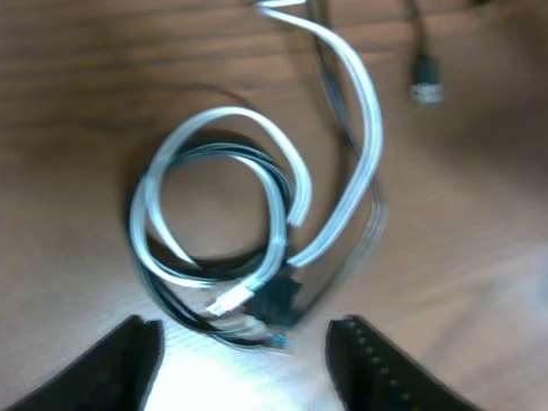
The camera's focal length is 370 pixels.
With respect to the fingers, the black plug at column 427, row 89 is located on the right.
The approach depth from the fingertips to the black plug at column 427, row 89 is about 210 millimeters.
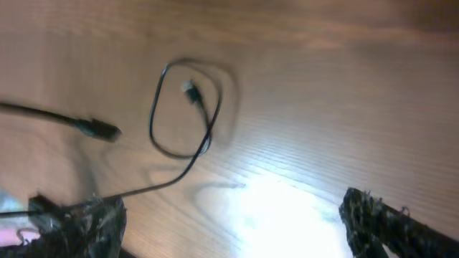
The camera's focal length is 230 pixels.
With respect to the fingers, the black plug at column 99, row 130 is located on the left.
The approach depth from the fingertips to the black plug at column 99, row 130 is about 316 millimeters.
